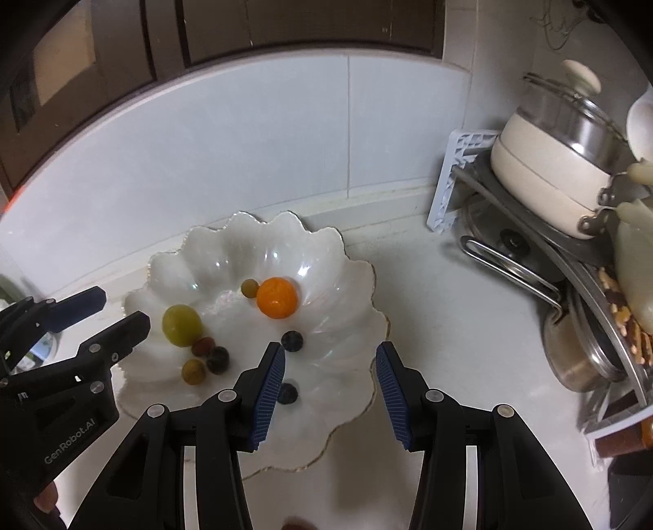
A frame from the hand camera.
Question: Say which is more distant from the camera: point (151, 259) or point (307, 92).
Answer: Point (151, 259).

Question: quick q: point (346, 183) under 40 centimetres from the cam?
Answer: Yes.

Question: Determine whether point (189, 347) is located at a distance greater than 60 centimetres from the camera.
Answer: No.

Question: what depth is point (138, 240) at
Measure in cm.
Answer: 26.6 centimetres.

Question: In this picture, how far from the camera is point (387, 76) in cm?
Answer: 21.0 centimetres.

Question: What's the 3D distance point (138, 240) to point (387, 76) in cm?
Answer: 37.3 centimetres.

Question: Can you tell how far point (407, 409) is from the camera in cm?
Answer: 7.1 centimetres.

